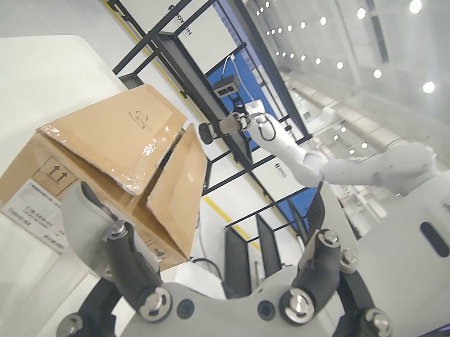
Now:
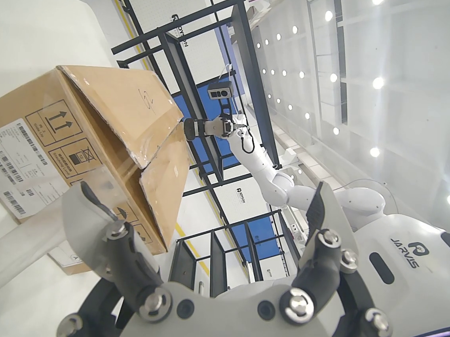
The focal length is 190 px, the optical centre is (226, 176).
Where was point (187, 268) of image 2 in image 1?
[240, 251]
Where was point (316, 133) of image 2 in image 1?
[355, 82]
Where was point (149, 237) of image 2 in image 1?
[167, 251]
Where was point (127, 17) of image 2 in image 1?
[128, 25]
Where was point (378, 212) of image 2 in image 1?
[428, 171]
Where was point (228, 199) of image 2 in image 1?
[269, 176]
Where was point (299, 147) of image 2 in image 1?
[338, 102]
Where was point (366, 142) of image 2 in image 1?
[416, 78]
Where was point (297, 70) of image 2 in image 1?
[316, 17]
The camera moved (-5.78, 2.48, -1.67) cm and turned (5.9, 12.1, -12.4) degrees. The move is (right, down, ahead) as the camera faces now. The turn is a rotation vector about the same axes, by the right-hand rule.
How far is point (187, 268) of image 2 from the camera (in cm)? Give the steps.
In image 1: (240, 251)
Lens distortion: small
With the camera's turn undone = (240, 251) rotated by (-5.9, -12.1, 12.4) degrees = (180, 273)
Parallax in x = 180 - 187 = -7 px, too small to triangulate
Estimated depth ≈ 182.2 cm
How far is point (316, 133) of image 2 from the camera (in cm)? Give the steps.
In image 1: (355, 82)
Lens distortion: too large to triangulate
Estimated depth ≈ 601.0 cm
